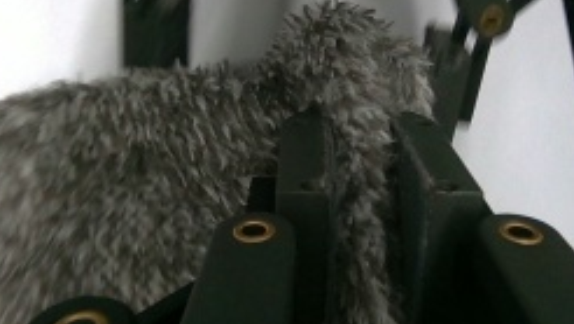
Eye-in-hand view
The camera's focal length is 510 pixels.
Of the point at (x=29, y=271) and the point at (x=5, y=10), which has the smaller depth? Tell me briefly.
Pretty sure it's the point at (x=29, y=271).
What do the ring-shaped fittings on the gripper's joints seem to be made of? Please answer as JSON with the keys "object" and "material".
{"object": "ring-shaped fittings on the gripper's joints", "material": "brass-coloured metal"}
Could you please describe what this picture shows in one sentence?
A dark gripper with brass-coloured rings at its joints has its two fingers on either side of a fold of grey, fluffy material, against a pale background.
How much distance separates the camera from the fur at (x=129, y=187)? Tell me briefly.
Depth: 3.7 in.
